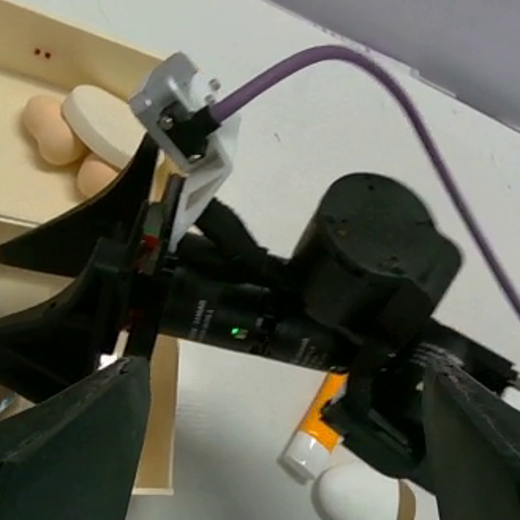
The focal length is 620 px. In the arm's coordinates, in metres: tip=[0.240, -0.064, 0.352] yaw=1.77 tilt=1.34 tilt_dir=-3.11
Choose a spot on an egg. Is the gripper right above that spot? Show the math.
Egg: pixel (372, 506)
Going straight down, the gripper lands at: (9, 489)
Offset right in the picture ≈ 0.288 m
Offset up in the picture ≈ 0.001 m
Picture right, in the arm's axes = (cos(yaw), sin(yaw)) = (cos(1.77), sin(1.77)) = (-0.198, 0.980)
Picture up, in the arm's axes = (-sin(yaw), cos(yaw)) = (-0.980, -0.198)
Move = offset right × picture right + offset up × picture up = 0.288 × (-0.198, 0.980) + 0.001 × (-0.980, -0.198) = (-0.058, 0.282) m
Goal = tip + move = (0.240, -0.064) + (-0.058, 0.282) = (0.182, 0.218) m
Length of the move = √((-0.058)² + 0.282²) = 0.288 m
Lined up (within 0.02 m)? 0.288 ≥ 0.02, so no
